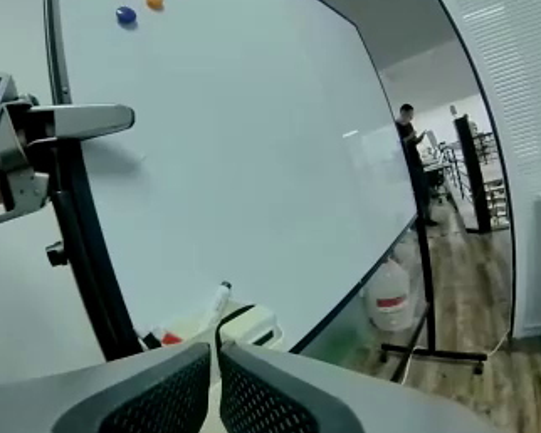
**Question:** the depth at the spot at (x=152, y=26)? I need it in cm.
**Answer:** 27.6cm.

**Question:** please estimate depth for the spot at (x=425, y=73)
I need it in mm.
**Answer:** 2629mm.

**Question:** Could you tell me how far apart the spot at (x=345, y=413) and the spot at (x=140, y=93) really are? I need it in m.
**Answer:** 0.332m.

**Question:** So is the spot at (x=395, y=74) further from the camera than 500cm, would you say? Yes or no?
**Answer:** No.

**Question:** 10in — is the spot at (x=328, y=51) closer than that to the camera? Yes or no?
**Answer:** No.

